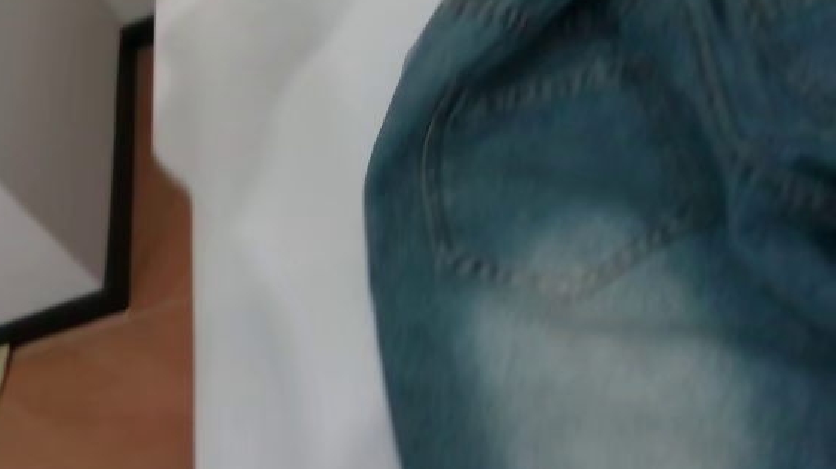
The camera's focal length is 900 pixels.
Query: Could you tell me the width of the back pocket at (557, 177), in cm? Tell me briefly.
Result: 11.3 cm
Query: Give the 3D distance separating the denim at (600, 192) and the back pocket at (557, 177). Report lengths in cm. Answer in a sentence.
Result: I'd say 2.1 cm.
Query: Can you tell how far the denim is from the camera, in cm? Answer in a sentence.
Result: It's 38.8 cm away.
